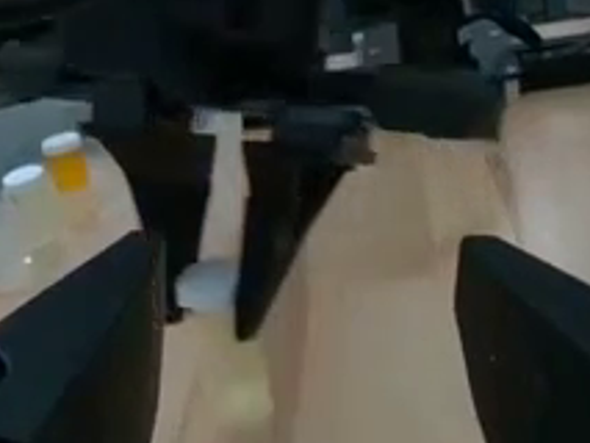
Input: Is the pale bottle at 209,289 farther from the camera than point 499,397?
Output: Yes
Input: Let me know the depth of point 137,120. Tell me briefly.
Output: Point 137,120 appears at a camera distance of 30.4 cm.
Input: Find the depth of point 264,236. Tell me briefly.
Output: From where the picture was taken, point 264,236 is about 30.4 cm away.
